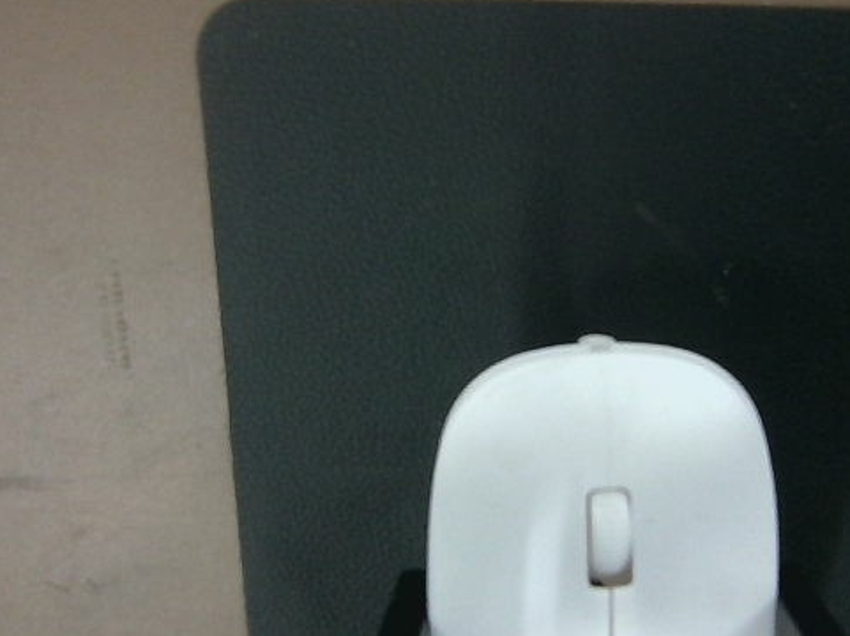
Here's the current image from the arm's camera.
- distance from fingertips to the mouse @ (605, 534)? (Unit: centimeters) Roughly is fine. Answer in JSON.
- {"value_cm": 4}
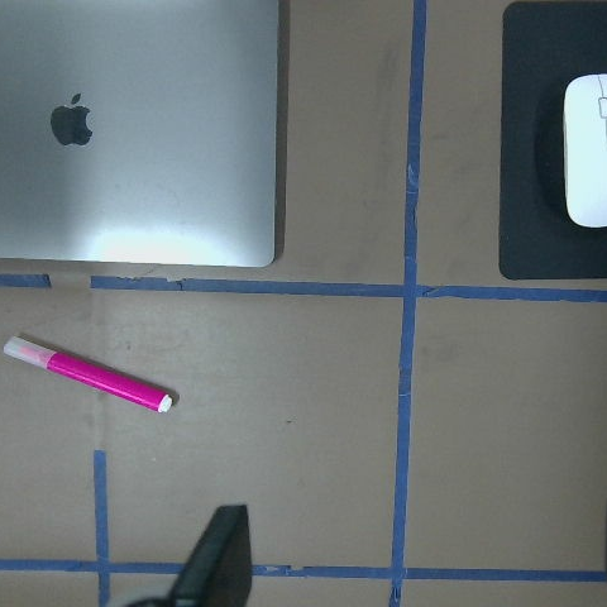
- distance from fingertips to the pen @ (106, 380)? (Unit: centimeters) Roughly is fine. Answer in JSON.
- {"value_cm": 38}
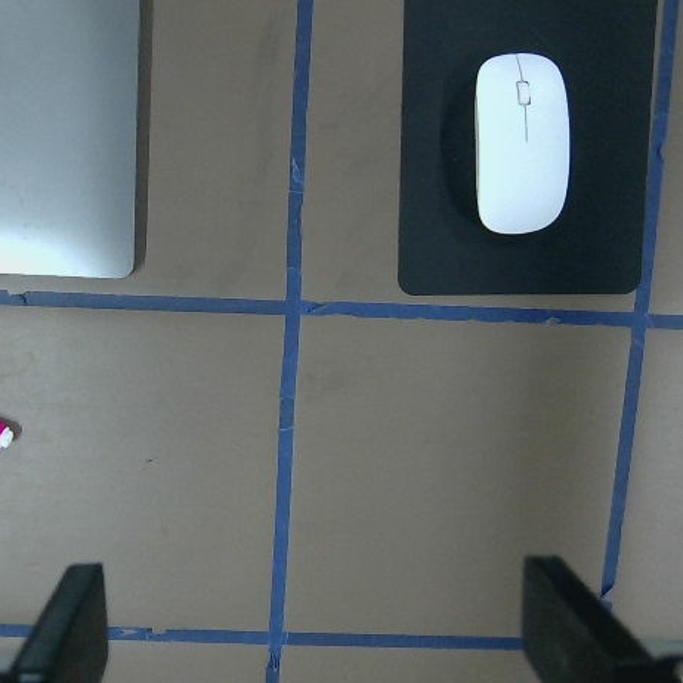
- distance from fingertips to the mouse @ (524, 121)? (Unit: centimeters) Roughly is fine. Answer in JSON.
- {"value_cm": 36}
